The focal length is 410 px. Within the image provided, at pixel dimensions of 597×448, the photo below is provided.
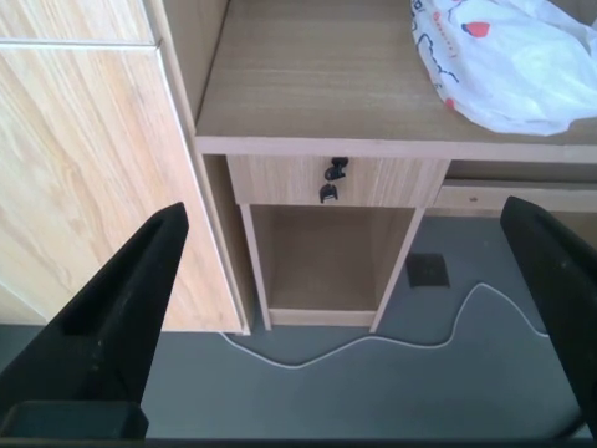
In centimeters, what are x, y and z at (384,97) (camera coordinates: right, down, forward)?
(11.1, -16.2, 52.6)

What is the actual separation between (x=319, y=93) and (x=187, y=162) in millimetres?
190

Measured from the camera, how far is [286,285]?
3.246 feet

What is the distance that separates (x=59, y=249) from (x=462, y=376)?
0.925m

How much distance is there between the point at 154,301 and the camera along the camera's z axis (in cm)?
10.7

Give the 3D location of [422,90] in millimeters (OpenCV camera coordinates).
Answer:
(162, -175, 536)

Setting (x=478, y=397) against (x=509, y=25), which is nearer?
(x=509, y=25)

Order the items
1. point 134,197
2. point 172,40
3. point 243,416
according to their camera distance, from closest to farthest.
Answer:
point 172,40 → point 134,197 → point 243,416

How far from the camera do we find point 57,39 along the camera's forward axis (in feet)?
1.294

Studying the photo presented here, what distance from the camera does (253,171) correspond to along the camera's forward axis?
545 millimetres

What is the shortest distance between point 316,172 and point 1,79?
362 millimetres

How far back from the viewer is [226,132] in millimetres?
487

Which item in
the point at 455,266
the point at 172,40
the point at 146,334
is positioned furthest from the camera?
the point at 455,266

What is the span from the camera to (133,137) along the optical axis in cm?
48.9

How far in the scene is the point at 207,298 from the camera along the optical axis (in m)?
0.821

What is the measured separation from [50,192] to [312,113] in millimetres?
381

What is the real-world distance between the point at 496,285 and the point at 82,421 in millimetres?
1234

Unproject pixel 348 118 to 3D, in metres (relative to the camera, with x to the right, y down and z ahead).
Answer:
(0.062, -0.128, 0.501)

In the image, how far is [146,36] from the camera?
39.0 centimetres

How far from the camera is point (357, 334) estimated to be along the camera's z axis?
1056mm

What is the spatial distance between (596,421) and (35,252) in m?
0.799

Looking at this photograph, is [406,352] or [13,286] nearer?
[13,286]

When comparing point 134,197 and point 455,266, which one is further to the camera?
point 455,266
